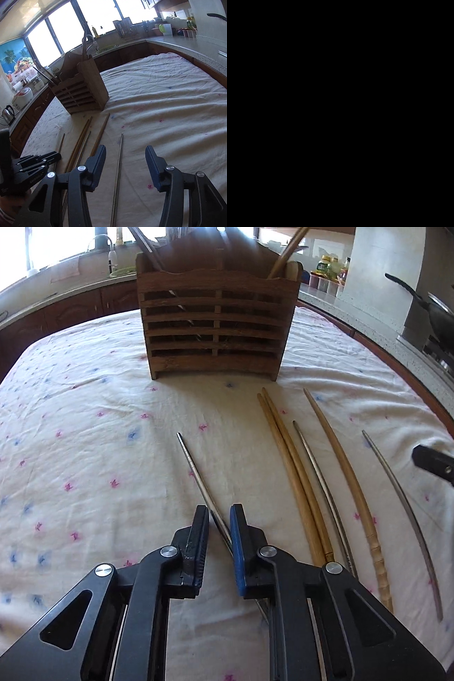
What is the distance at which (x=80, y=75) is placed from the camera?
0.743 ft

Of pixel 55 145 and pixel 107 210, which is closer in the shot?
pixel 107 210

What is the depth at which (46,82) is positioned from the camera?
5.111 feet

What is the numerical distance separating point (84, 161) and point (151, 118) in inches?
6.10

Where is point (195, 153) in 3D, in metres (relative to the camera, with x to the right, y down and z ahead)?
(0.115, 0.055, 0.112)

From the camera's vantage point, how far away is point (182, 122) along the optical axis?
0.16 meters

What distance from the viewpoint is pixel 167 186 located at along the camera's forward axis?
56mm

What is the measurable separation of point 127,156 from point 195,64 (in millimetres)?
432

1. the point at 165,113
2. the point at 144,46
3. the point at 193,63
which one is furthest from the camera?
the point at 144,46

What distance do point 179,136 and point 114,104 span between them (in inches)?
7.17

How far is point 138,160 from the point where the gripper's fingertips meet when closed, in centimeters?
4.0

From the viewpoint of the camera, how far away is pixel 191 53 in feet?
0.97

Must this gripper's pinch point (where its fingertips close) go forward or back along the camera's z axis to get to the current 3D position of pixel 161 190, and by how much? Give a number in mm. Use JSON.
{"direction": "back", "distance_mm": 68}

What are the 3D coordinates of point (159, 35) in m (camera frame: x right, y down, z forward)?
(0.612, -1.133, 1.129)

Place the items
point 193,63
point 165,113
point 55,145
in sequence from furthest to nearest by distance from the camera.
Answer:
point 193,63, point 55,145, point 165,113

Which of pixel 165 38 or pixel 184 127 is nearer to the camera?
pixel 184 127

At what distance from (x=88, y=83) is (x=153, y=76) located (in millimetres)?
206

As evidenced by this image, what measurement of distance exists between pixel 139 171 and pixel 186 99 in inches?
6.86

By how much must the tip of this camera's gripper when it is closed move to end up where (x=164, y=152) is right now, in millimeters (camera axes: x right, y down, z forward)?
(59, 12, 12)

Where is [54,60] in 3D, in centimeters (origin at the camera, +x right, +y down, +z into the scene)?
(-128.5, -113.5, 184.6)

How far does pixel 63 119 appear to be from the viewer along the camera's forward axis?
1.134ft

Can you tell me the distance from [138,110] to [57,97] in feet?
0.81

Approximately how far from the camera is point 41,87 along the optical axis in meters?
1.39

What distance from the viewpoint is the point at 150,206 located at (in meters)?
0.09

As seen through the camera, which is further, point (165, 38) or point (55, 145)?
point (165, 38)

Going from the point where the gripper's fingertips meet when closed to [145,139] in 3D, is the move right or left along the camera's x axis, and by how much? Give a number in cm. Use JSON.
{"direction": "right", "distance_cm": 3.9}

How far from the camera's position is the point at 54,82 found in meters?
0.29
